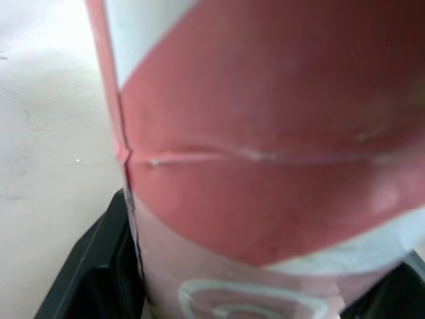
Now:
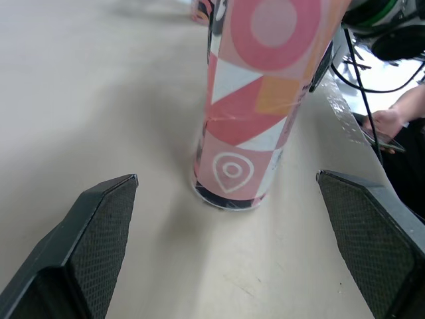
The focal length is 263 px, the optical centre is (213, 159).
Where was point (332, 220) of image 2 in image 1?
on the gripper
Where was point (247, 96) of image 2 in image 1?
moved
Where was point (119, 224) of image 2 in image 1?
on the gripper
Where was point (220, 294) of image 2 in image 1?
out of view
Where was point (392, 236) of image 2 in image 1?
on the gripper
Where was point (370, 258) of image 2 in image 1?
on the gripper
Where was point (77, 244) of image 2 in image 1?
on the gripper
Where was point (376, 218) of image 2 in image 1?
on the gripper
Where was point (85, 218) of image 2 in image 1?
on the gripper
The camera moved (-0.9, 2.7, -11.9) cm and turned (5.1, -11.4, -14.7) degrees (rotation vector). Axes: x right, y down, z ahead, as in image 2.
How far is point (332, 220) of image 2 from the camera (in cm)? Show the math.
Same point in image 1: it moves with the camera, so can't triangulate
Depth by eye ≈ 9.2 cm
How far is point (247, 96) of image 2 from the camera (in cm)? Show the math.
Same point in image 1: it moved, so can't triangulate
Depth by eye ≈ 13.4 cm
